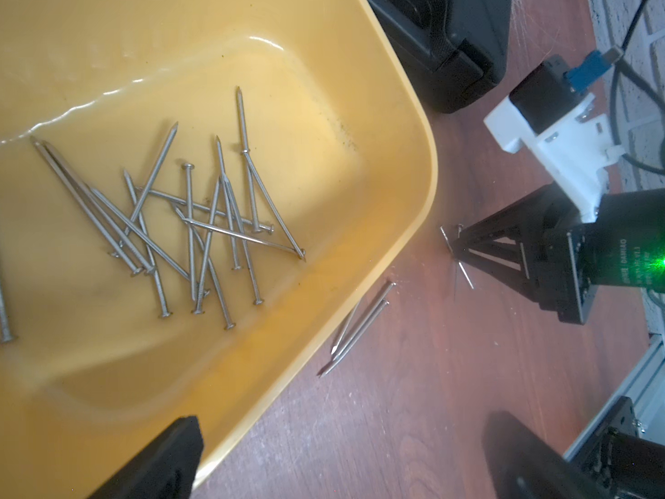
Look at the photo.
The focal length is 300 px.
Q1. Tell me the distance from the camera to the spot at (438, 377). Report lengths in mm. No need to be exact. Just the number.
A1. 263

Q2. The spot at (12, 326) or the spot at (429, 445), which one's closer?
A2. spot at (12, 326)

Q3. What depth does the camera see the spot at (432, 384) at (mm)? No need to be exact. Just the number.
A3. 259

Q4. Determine the distance from the spot at (169, 492) to the spot at (438, 377). Report lengths in mm. No need to be exact. Just the number.
A4. 231

Q5. Which is the closer of the two, the spot at (191, 394) or the spot at (169, 492)?
A5. spot at (169, 492)

Q6. Give me the depth of the spot at (225, 364). Report lengths in mm. No need to be exact. Just the number.
A6. 166

Q7. Estimate the true distance between the spot at (225, 364) and the spot at (191, 394). Report lengths in mm. No need to be exact. Just the number.
A7. 21

